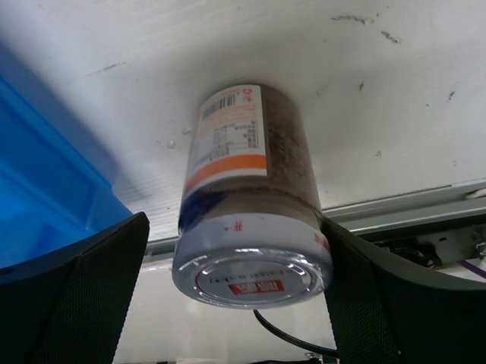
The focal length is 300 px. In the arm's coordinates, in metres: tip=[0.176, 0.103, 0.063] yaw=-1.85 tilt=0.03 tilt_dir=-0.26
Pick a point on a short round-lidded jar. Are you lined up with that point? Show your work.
Short round-lidded jar: at (252, 250)
Going straight down, the gripper lands at: (230, 219)
Gap right in the picture ≈ 0.010 m
Gap up in the picture ≈ 0.039 m (as if seen from straight overhead; perspective puts the point's pixel below the landing spot)
Picture right, in the arm's axes = (cos(yaw), sin(yaw)) = (cos(-1.85), sin(-1.85)) = (-0.276, -0.961)
Picture up, in the arm's axes = (-sin(yaw), cos(yaw)) = (0.961, -0.276)
Move = gap right × picture right + gap up × picture up = 0.010 × (-0.276, -0.961) + 0.039 × (0.961, -0.276) = (0.035, -0.020) m
New position = tip + move = (0.176, 0.103) + (0.035, -0.020) = (0.211, 0.083) m
Length of the move = √(0.035² + (-0.020)²) = 0.040 m
Lined up (within 0.02 m)? 0.040 ≥ 0.02, so no
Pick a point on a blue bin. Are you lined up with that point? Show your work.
Blue bin: at (56, 201)
Going straight down, the gripper lands at: (230, 219)
Gap right in the picture ≈ -0.084 m
Gap up in the picture ≈ 0.010 m
Picture right, in the arm's axes = (cos(yaw), sin(yaw)) = (cos(-1.85), sin(-1.85)) = (-0.276, -0.961)
Picture up, in the arm's axes = (-sin(yaw), cos(yaw)) = (0.961, -0.276)
Move = gap right × picture right + gap up × picture up = -0.084 × (-0.276, -0.961) + 0.010 × (0.961, -0.276) = (0.033, 0.078) m
New position = tip + move = (0.176, 0.103) + (0.033, 0.078) = (0.209, 0.181) m
Length of the move = √(0.033² + 0.078²) = 0.085 m
Lined up (within 0.02 m)? 0.085 ≥ 0.02, so no
